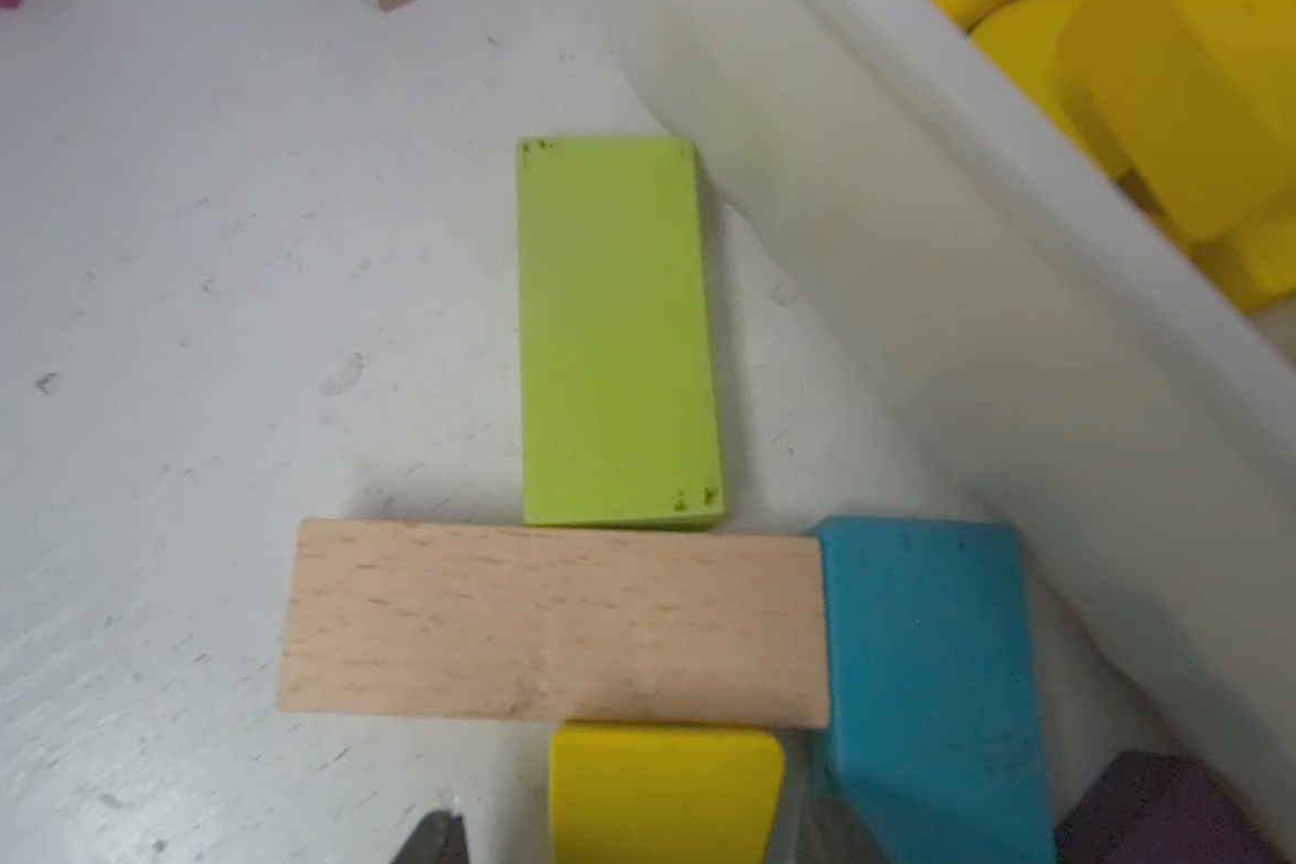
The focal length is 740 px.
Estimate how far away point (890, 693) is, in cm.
9.5
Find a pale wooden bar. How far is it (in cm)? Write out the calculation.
Pixel: (549, 623)
Edges: (286, 615), (827, 634)
Size in the image = √((827 - 286)² + (634 - 615)²) = 541 px
Physical size ≈ 7.1 cm
Depth = focal length × physical size / size in the image = 740 × 7.1 / 541 = 9.7 cm
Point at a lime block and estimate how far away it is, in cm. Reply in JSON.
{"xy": [618, 334], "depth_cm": 11.2}
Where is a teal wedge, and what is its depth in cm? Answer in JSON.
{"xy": [932, 681], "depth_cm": 9.6}
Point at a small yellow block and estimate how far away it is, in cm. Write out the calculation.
Pixel: (665, 836)
Edges: (551, 829), (770, 837)
Size in the image = √((770 - 551)² + (837 - 829)²) = 219 px
Physical size ≈ 2.7 cm
Depth = focal length × physical size / size in the image = 740 × 2.7 / 219 = 9.1 cm
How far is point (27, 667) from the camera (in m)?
0.11
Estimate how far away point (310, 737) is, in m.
0.11
